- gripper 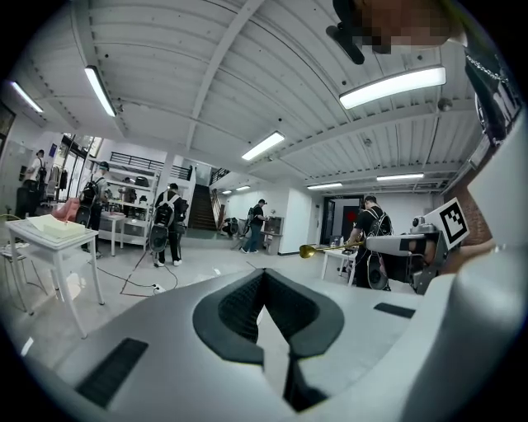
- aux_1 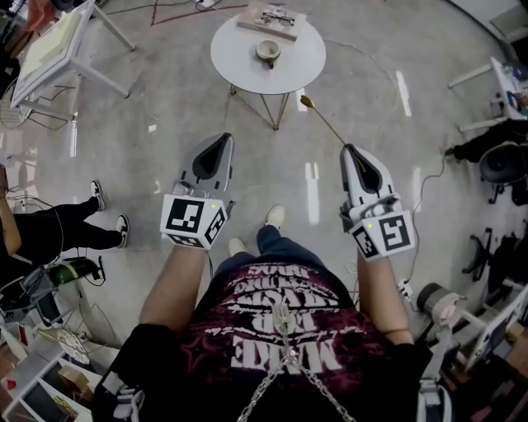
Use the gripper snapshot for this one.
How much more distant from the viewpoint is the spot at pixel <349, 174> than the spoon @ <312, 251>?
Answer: Depth difference is 3.09 m.
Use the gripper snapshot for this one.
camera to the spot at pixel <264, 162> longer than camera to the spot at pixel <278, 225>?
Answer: Nope.
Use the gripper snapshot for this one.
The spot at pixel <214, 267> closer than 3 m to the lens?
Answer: Yep.
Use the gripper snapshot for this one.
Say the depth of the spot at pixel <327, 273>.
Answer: Estimated at 2.76 m.
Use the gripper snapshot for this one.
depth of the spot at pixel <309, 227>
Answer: Approximately 5.03 m.
